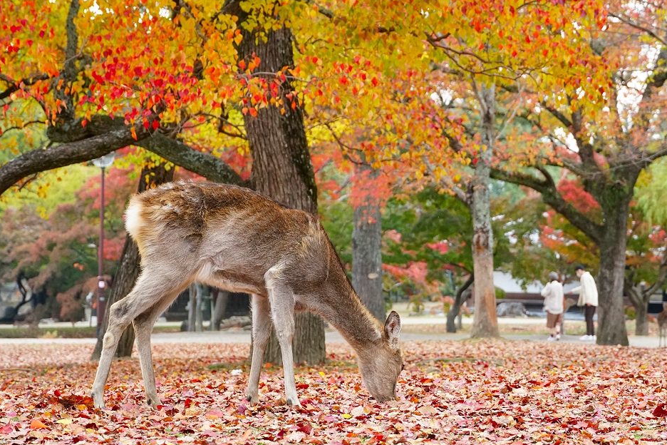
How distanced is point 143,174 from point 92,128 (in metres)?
4.59

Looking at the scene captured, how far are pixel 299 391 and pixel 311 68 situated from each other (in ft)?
18.0

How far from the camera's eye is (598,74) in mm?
11577

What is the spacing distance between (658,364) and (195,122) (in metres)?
9.30

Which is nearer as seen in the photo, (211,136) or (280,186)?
(280,186)

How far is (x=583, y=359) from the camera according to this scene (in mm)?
13416

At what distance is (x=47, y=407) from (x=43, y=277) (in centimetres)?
2935

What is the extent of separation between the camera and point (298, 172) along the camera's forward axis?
1092 centimetres

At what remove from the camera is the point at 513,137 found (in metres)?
21.8

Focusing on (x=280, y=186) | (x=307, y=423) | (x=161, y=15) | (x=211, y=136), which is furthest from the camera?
(x=211, y=136)

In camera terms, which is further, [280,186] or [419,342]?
[419,342]

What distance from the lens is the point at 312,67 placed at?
1170cm

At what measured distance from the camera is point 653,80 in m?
17.4

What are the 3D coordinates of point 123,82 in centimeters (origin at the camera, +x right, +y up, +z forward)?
(-315, 210, 1165)

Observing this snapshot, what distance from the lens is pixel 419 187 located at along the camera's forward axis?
924 inches

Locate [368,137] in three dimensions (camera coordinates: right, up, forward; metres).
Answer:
(0.93, 2.23, 20.45)

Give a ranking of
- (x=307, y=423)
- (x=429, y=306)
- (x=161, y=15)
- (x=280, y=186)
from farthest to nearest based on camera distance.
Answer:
1. (x=429, y=306)
2. (x=161, y=15)
3. (x=280, y=186)
4. (x=307, y=423)

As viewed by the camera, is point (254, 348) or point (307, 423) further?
point (254, 348)

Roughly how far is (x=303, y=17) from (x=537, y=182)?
9.70m

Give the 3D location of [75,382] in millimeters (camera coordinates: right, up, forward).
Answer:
(-3615, -2239, 10867)

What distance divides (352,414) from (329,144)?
16.1 meters

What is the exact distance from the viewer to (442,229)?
25974 millimetres

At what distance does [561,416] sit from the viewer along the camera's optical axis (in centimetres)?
635
